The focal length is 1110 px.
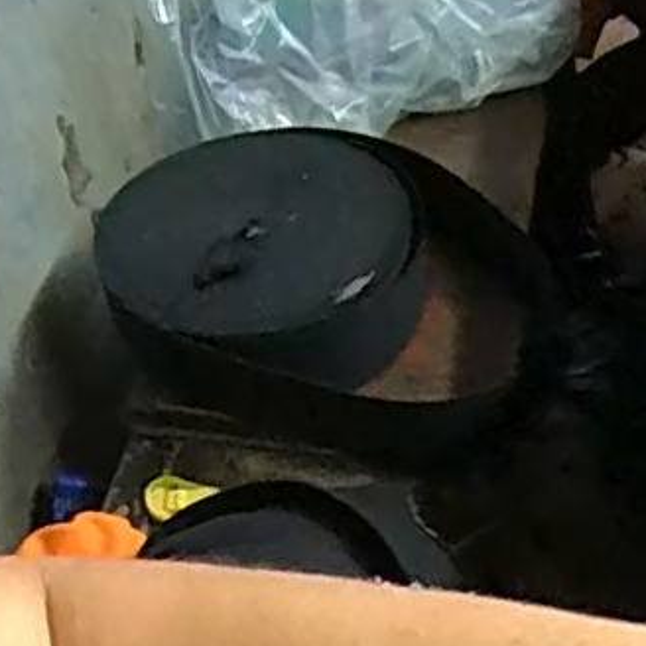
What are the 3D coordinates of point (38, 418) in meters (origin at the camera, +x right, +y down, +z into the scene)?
(-0.195, 0.066, 0.775)

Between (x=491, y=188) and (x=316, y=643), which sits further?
(x=491, y=188)

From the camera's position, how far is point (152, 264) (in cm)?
77.1

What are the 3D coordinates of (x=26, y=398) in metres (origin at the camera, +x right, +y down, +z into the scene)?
(-0.202, 0.052, 0.770)

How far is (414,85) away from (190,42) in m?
0.184

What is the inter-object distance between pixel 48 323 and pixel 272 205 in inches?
7.07

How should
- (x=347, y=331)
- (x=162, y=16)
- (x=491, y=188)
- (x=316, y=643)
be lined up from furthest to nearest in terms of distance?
(x=491, y=188) > (x=162, y=16) > (x=347, y=331) > (x=316, y=643)

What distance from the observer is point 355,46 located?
0.931 m

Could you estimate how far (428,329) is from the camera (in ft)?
2.502

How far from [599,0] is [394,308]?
0.452 meters

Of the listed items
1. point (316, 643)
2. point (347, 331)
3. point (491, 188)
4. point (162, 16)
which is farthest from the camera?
point (491, 188)

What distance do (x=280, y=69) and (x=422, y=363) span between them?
0.296m

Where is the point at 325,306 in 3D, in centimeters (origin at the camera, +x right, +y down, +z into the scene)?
(0.2, -1.0, 69.9)

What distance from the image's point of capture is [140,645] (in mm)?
261

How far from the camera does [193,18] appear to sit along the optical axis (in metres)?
0.831

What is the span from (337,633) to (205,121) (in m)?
0.658

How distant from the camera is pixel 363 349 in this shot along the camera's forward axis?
74.1 centimetres

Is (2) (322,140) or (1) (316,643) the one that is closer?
(1) (316,643)

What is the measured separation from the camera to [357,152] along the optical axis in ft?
2.674

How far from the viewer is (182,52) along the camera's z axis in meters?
0.829

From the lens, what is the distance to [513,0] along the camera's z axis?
2.967 feet

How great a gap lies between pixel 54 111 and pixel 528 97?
1.225 feet
